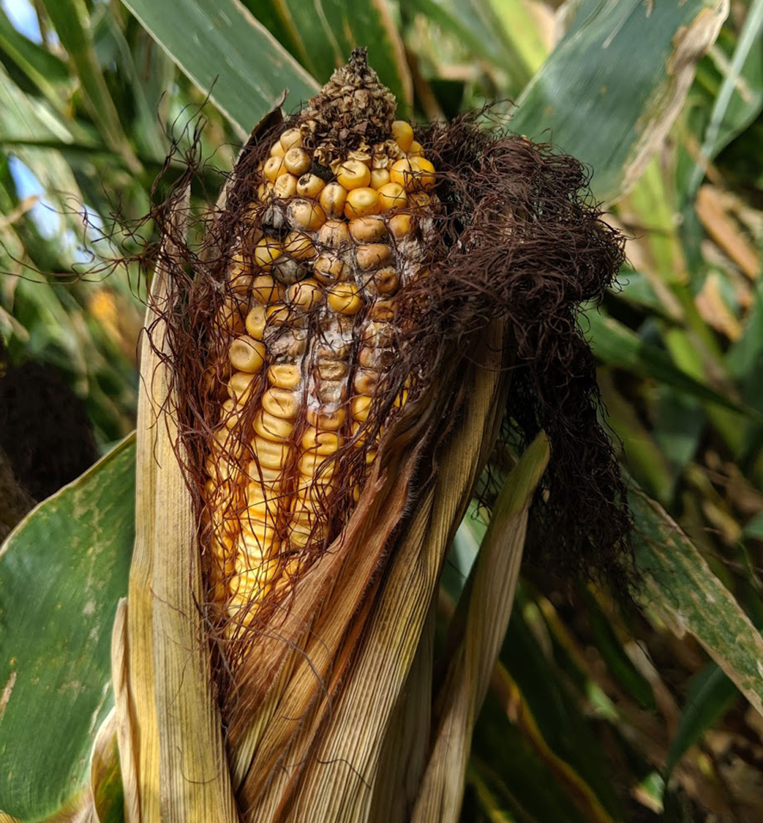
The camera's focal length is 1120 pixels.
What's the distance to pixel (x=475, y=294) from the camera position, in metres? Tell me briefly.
Roughly 0.241 metres from the viewpoint.
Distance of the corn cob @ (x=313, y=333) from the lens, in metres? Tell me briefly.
Estimated at 0.256 metres.
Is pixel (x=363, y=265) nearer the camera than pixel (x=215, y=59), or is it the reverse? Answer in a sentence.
Pixel (x=363, y=265) is nearer the lens.
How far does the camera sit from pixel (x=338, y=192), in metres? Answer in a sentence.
That's 0.253 metres.
